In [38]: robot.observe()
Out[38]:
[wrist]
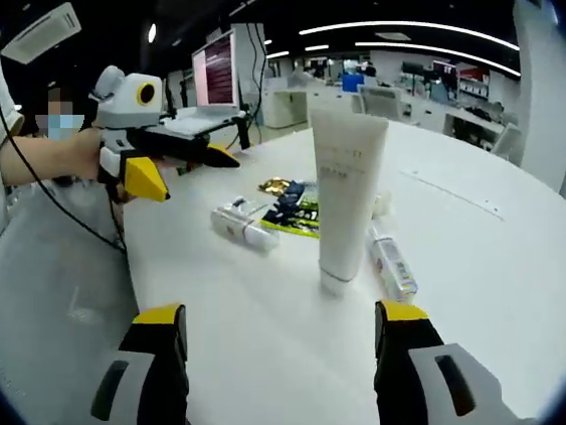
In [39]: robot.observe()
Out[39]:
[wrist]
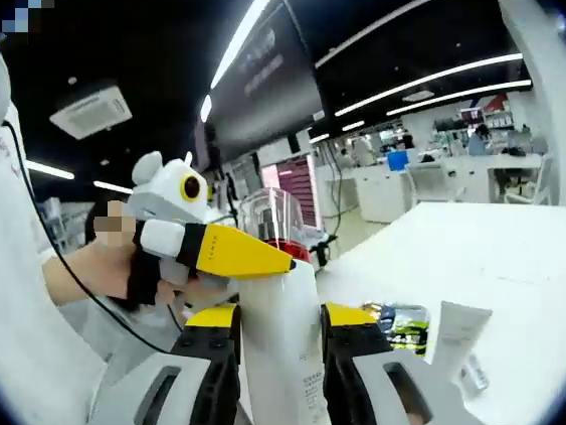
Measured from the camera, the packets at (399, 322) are 13.6 inches away.
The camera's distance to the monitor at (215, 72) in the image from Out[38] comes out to 20.8 inches.
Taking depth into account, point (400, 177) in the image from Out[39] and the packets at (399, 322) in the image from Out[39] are 93.3 inches apart.
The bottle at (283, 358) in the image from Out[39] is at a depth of 3.3 inches.
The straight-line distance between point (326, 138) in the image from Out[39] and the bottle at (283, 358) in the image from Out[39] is 244.0 inches.
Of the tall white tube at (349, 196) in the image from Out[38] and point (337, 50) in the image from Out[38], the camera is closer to the tall white tube at (349, 196) in the image from Out[38].
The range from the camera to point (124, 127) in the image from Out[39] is 97.8 inches.
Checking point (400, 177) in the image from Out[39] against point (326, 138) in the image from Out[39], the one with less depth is point (400, 177) in the image from Out[39].
